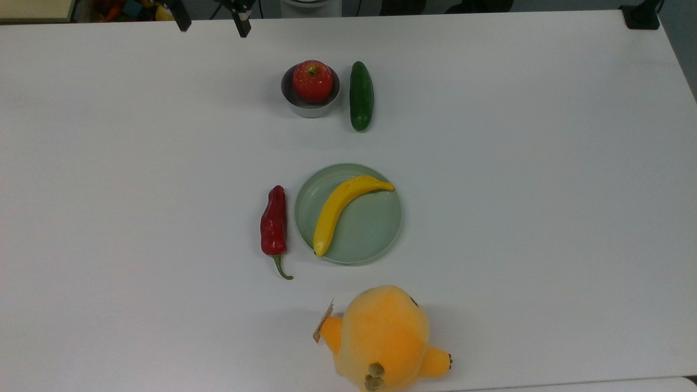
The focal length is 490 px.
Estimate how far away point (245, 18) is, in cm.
61.9
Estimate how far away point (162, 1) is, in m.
0.62
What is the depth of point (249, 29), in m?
0.63
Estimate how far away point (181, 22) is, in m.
0.65
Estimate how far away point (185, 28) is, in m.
0.66
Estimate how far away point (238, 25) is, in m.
0.62
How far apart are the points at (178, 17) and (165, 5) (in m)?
0.02
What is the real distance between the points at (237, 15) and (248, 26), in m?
0.02
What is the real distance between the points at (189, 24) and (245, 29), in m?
0.10
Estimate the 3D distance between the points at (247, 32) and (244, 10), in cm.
4.2
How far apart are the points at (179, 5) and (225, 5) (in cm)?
8.7
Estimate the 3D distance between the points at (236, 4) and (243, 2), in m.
0.02
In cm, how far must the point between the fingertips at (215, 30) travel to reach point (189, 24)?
4.3
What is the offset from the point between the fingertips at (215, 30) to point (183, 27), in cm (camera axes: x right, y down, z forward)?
-4.4, -0.4, 0.1
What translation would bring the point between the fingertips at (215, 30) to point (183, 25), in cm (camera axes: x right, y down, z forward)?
-4.3, -0.6, 0.0
